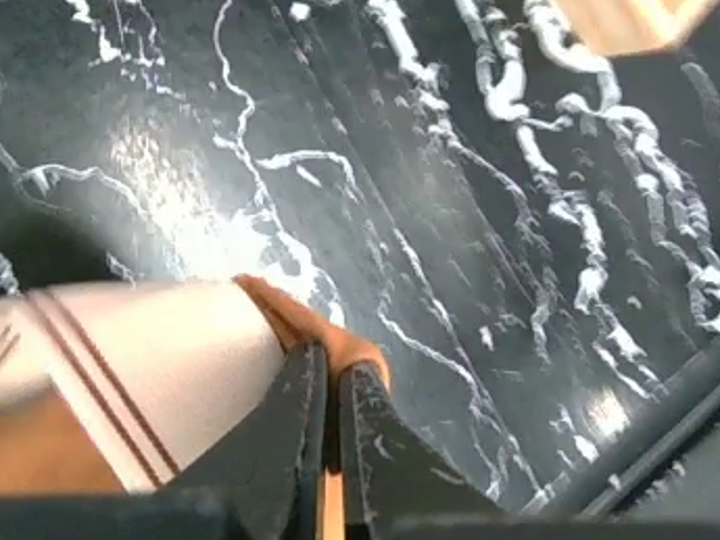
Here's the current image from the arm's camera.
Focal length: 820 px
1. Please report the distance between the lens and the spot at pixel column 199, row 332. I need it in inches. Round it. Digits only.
6
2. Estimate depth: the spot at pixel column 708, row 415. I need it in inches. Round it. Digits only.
18
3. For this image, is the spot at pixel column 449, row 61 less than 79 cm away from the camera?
Yes
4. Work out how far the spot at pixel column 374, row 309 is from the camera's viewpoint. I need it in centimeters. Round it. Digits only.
35
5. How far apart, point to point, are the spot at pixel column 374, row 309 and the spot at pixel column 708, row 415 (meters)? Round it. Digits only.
0.22
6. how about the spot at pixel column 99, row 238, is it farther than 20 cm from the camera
Yes
